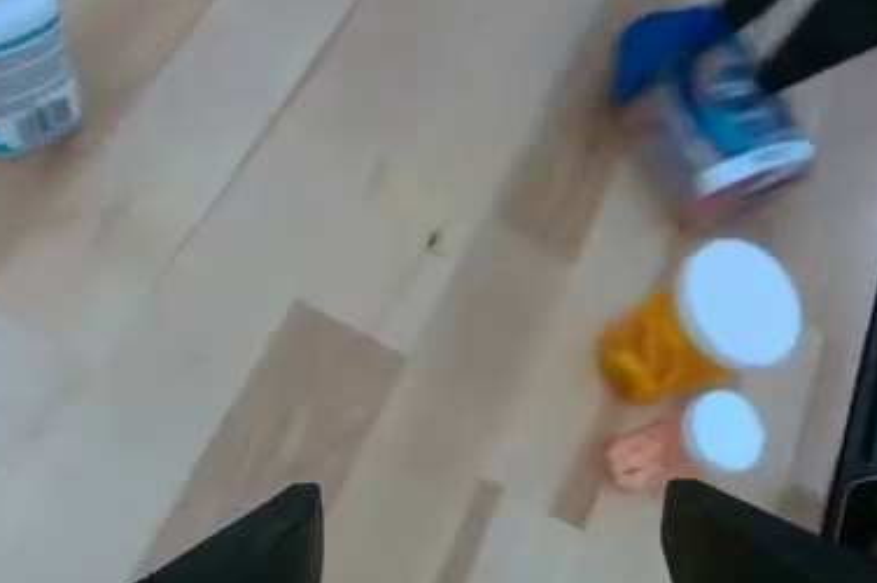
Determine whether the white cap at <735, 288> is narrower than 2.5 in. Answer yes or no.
yes
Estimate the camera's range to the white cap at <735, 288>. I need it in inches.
Depth: 9.7 in.
